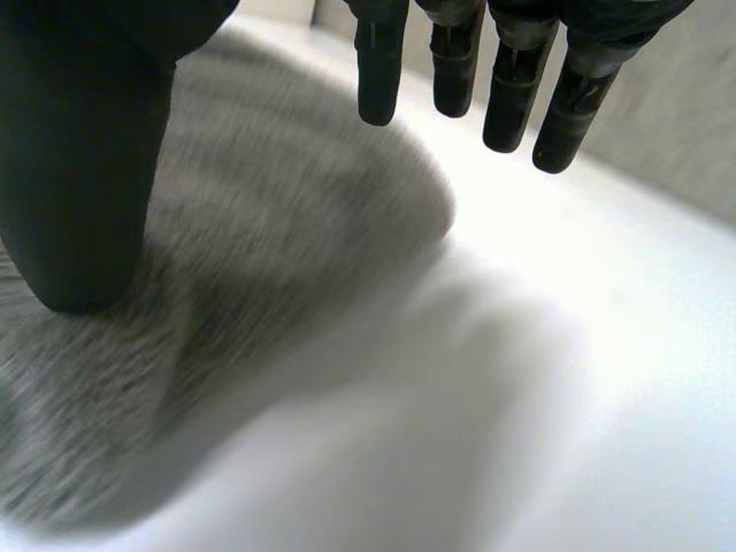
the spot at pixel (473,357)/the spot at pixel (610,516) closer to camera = The spot at pixel (610,516).
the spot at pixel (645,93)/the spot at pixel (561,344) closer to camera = The spot at pixel (561,344).
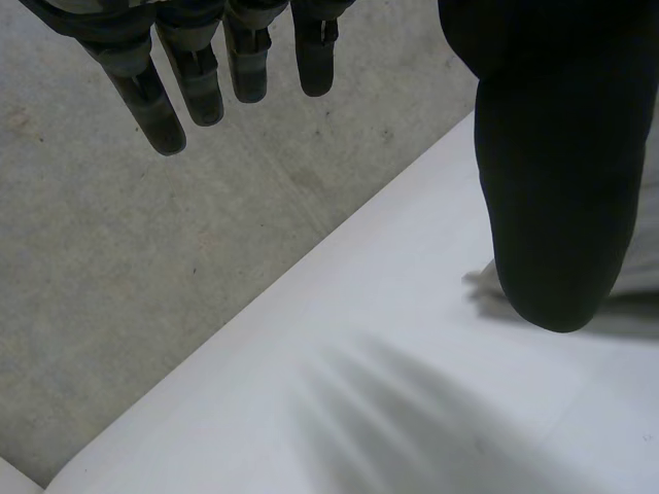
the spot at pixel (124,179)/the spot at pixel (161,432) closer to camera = The spot at pixel (161,432).
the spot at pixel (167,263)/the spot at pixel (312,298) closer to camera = The spot at pixel (312,298).
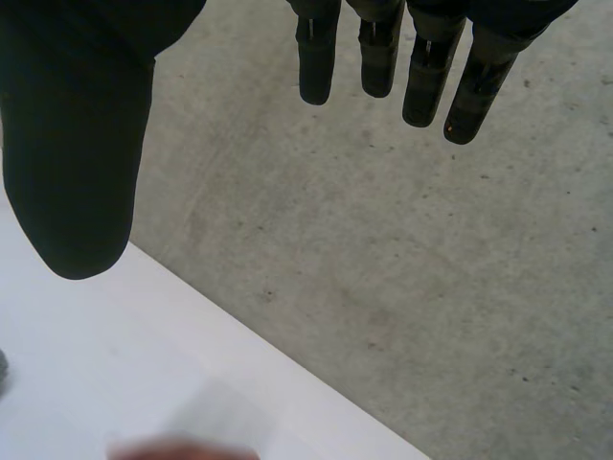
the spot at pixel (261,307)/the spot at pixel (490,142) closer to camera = The spot at pixel (490,142).
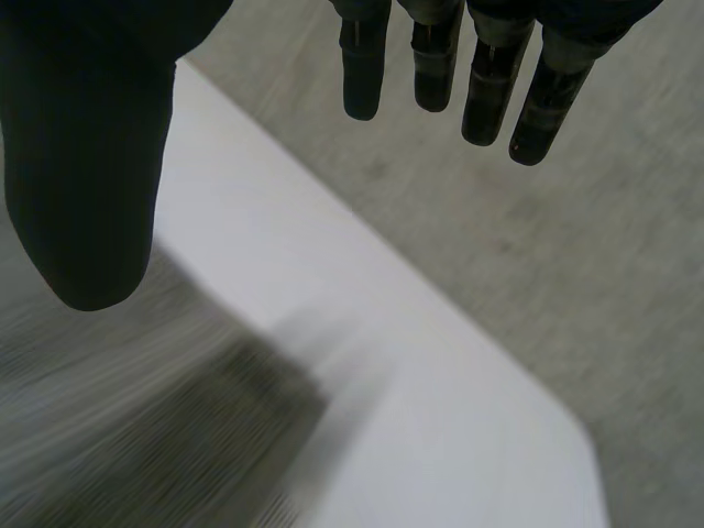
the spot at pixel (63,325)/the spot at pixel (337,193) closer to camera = The spot at pixel (63,325).
